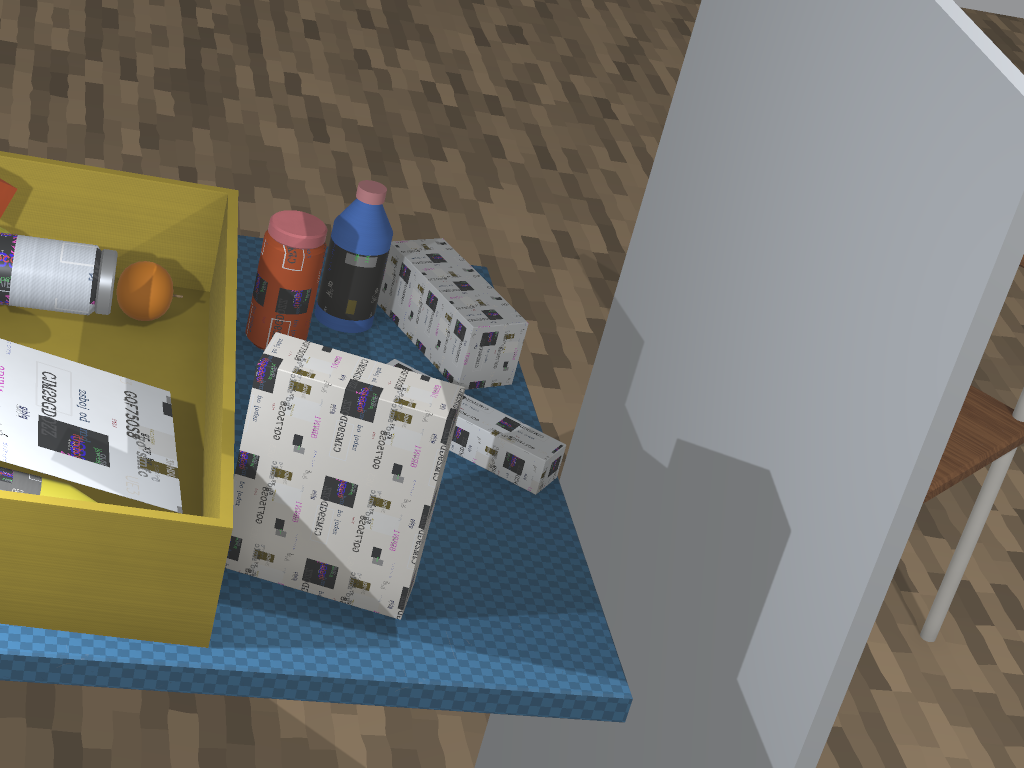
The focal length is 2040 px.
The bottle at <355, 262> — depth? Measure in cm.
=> approx. 210 cm
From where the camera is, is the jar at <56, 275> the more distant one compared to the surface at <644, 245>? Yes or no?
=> no
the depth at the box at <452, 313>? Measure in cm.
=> approx. 209 cm
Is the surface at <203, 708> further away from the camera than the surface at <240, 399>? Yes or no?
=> yes
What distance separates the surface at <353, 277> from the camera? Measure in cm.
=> approx. 211 cm
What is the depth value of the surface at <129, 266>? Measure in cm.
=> approx. 204 cm
